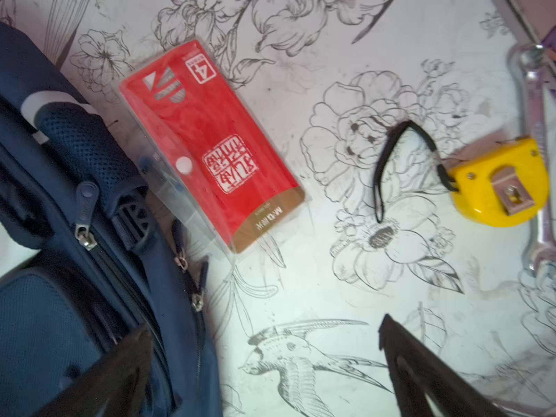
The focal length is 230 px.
What's the distance from my viewpoint to point (75, 254)? Measure in mm. Digits only. 166
Of point (89, 210) and the wrench @ (534, 104), which sits deeper in the scene? wrench @ (534, 104)
The wrench @ (534, 104) and point (89, 210): distance? Measure in mm. Digits only. 351
How far does the camera sit from point (493, 70)? Measure in mm. Digits only. 199
Tell me the distance from the viewpoint to point (36, 118). Measure in mm. Digits only. 147
